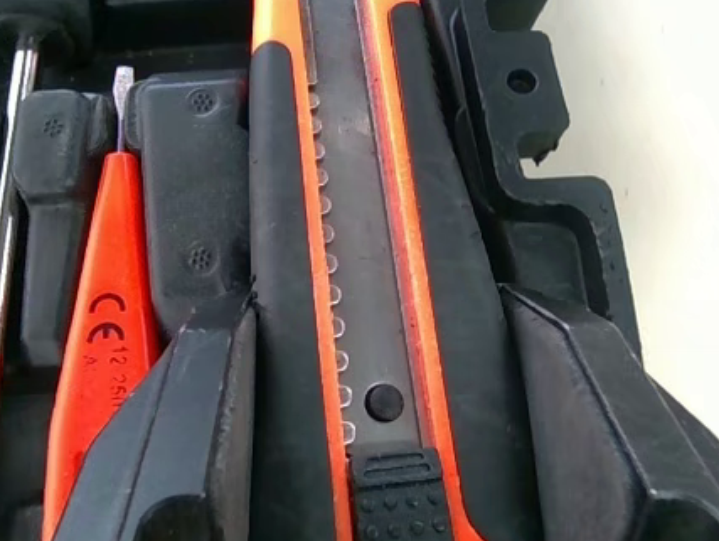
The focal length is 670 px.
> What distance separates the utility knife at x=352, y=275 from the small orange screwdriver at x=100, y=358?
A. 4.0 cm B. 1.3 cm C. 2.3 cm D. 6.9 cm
A
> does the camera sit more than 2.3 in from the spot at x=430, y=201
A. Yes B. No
A
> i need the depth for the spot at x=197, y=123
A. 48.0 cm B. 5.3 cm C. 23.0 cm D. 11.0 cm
D
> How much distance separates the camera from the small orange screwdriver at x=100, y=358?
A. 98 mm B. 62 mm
A
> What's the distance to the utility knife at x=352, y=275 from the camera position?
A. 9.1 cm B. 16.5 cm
A
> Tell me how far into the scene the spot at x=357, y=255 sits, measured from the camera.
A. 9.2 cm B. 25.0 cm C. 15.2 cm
A
